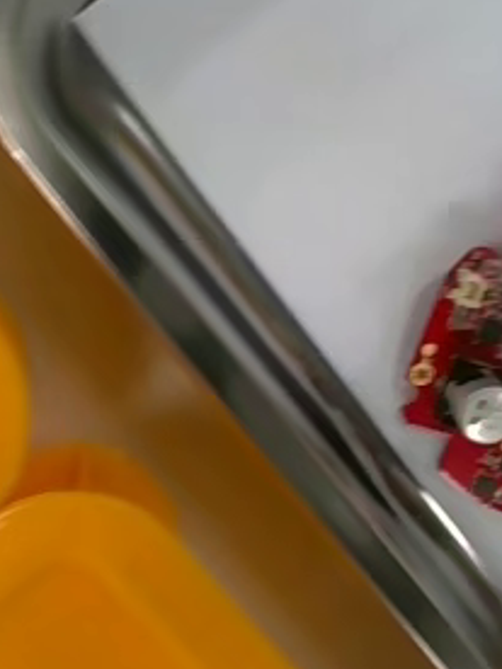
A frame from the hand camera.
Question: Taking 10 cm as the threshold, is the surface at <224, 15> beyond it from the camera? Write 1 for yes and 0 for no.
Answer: 1

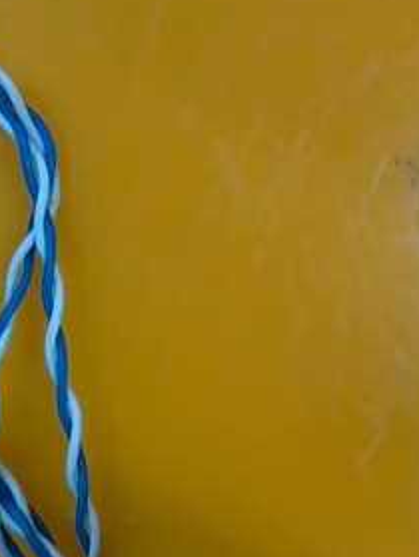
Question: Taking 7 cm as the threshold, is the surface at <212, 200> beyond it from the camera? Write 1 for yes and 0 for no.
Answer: 1

